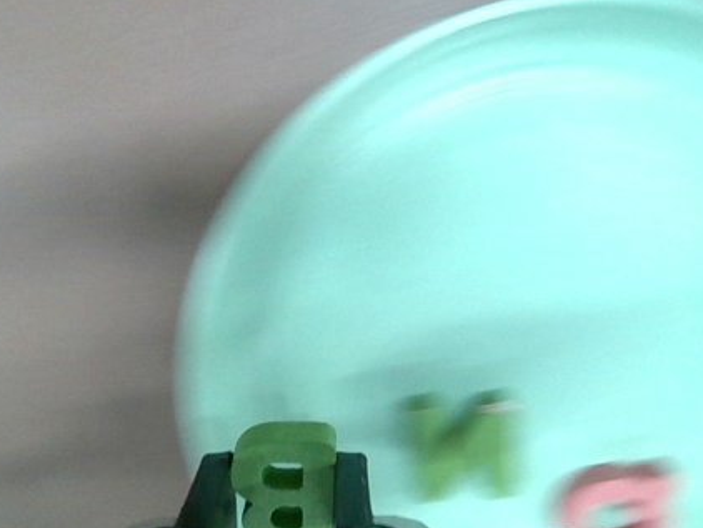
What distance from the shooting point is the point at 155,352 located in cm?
19.1

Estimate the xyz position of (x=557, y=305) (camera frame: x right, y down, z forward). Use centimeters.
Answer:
(5.7, 1.1, 18.2)

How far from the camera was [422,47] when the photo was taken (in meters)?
0.147

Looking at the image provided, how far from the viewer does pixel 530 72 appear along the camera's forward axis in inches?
6.40

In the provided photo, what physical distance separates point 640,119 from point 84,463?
7.53 inches

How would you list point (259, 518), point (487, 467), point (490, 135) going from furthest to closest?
point (487, 467)
point (490, 135)
point (259, 518)

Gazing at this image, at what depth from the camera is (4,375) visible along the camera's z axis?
7.62 inches

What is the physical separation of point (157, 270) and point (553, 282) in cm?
11.2

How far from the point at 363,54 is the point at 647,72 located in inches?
2.80

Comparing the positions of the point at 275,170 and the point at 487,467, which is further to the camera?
the point at 487,467

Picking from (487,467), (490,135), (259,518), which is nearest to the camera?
(259,518)

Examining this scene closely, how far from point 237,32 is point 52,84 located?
0.174ft

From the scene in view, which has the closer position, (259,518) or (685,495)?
(259,518)

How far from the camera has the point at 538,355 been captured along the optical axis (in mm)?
186

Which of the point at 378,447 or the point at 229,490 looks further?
the point at 378,447

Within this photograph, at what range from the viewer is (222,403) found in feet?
0.565

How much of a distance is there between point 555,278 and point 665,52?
2.48 inches

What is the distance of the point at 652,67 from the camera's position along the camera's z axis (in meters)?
0.161

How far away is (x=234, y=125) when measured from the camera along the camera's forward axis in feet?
0.568

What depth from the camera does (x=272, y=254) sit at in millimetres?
169

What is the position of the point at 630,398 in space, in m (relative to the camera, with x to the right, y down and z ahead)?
(0.080, 0.039, 0.188)

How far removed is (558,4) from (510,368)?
0.321 ft

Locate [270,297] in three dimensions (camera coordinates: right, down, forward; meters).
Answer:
(-0.022, 0.009, 0.174)
